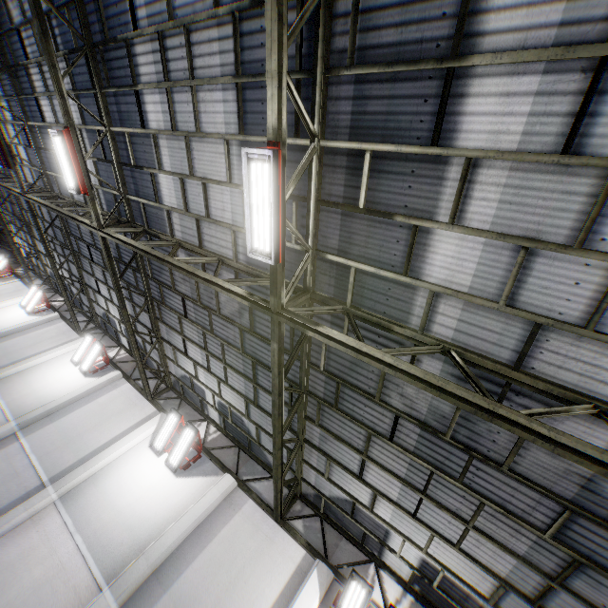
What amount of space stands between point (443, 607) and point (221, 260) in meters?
10.5

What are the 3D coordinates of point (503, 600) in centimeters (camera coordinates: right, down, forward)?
(420, 623, 638)

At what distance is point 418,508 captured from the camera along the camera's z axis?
22.5ft

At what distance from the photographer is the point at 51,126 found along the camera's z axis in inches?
464

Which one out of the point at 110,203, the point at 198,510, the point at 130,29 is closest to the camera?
the point at 130,29

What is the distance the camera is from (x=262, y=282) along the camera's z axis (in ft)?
22.6

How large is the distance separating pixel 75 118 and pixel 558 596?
1760 centimetres

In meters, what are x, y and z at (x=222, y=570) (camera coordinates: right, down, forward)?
(-2.23, 7.31, 8.34)

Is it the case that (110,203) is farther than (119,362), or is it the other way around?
(119,362)

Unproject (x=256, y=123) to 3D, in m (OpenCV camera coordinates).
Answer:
(-0.90, -3.43, 5.79)

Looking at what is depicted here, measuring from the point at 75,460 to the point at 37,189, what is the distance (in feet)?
41.8

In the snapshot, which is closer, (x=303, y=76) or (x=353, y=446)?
(x=303, y=76)

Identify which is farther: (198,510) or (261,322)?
(198,510)

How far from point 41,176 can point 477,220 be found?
17872 millimetres

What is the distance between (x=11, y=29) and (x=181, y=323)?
11.8m

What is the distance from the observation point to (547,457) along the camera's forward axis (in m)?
4.73

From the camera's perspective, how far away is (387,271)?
5172 mm

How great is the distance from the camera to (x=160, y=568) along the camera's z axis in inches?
328

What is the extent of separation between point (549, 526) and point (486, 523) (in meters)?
1.11

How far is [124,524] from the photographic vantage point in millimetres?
9203

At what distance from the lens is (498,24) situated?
10.9 feet

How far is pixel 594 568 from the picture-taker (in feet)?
15.9

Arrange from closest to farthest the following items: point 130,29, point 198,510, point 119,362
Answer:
point 130,29 < point 198,510 < point 119,362
